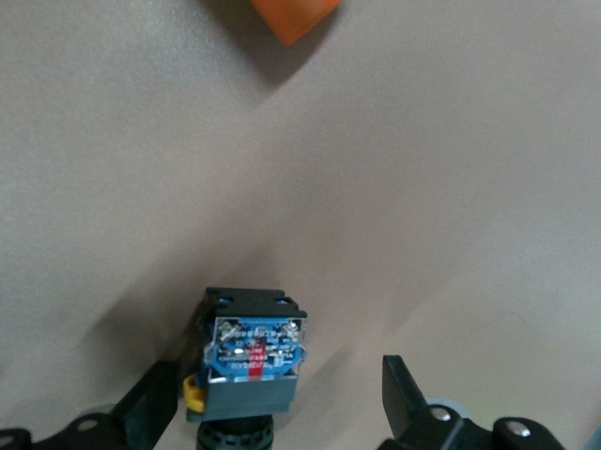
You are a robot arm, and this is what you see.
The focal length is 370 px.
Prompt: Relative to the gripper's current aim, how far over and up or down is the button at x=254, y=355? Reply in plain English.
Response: Needs 0.6cm left and 2.2cm up to point at the button at x=254, y=355.

